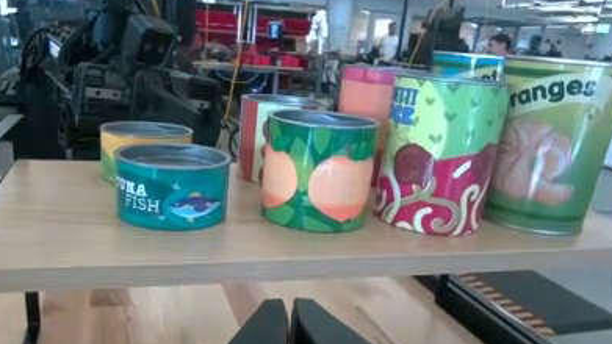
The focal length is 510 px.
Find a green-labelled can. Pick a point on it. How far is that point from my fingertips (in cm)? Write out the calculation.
Where the fingertips would meet: pixel (284, 322), depth ≈ 10.9 cm
Green-labelled can: pixel (565, 105), depth ≈ 28.6 cm
Ahead = object depth − fingertip depth = 28.6 − 10.9 = 17.7 cm
Right of the fingertips ≈ 17.8 cm
Down from the fingertips ≈ -9.3 cm
Straight-line distance = √(ahead² + right² + down²) = √(17.7² + 17.8² + (-9.3)²) = 26.8 cm
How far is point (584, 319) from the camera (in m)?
2.443
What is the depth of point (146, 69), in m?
0.572
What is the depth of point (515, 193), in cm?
31.5
